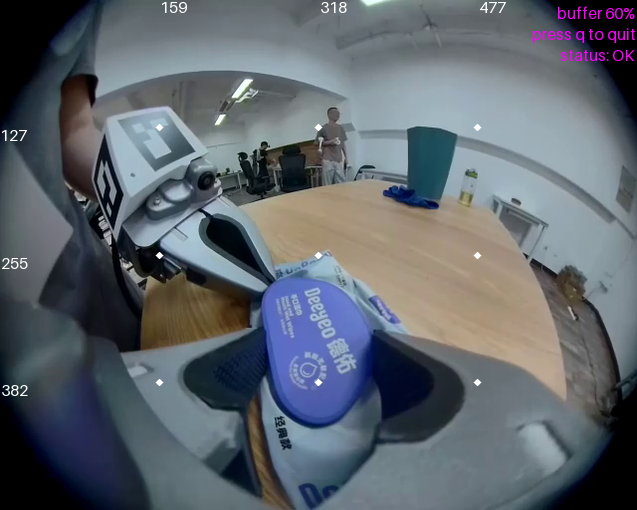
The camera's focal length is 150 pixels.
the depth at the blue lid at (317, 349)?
9.9 centimetres
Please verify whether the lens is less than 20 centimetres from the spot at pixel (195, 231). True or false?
true
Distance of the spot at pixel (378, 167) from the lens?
256.4 centimetres
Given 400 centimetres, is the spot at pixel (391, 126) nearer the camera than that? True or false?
true
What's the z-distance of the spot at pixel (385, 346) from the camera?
7.1 centimetres
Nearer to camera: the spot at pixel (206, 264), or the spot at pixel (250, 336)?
the spot at pixel (250, 336)
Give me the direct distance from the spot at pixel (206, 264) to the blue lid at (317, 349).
10.5 centimetres
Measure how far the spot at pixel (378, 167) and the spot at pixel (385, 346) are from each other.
324.8 centimetres
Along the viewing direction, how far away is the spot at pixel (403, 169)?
226.7 centimetres
